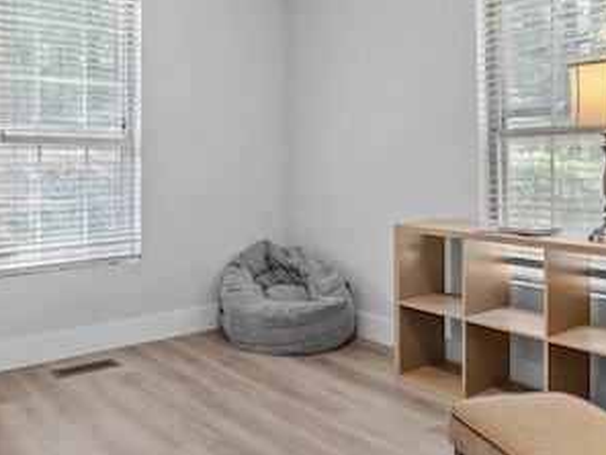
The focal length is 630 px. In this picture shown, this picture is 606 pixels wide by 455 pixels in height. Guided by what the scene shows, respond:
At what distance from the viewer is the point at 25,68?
130 inches

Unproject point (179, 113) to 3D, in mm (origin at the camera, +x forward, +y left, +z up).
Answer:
(3974, 812, 743)

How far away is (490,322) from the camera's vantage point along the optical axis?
2995 mm

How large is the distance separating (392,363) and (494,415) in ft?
6.10

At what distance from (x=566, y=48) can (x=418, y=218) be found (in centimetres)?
118

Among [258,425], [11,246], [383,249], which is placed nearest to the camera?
[258,425]

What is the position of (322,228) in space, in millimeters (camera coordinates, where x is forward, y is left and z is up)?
(4345, -120, 2)

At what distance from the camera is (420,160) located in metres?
3.65

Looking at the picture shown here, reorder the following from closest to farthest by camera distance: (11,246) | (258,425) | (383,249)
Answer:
(258,425) → (11,246) → (383,249)

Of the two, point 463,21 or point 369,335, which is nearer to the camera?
point 463,21

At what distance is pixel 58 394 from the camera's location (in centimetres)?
302

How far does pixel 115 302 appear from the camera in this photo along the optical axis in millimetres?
3774

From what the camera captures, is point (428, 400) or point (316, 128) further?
point (316, 128)

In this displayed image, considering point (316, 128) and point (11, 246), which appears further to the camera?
point (316, 128)

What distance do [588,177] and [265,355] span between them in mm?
1938

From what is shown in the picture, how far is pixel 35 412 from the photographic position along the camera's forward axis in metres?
2.80

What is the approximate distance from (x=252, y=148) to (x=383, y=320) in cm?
146

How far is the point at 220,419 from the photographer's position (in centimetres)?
281

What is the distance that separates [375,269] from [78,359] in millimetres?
1850

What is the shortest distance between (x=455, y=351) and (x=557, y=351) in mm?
832

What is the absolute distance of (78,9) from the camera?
3.47 meters

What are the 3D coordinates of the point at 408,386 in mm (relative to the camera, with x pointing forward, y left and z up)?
(3274, -510, -779)

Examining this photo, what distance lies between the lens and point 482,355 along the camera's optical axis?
3.12m
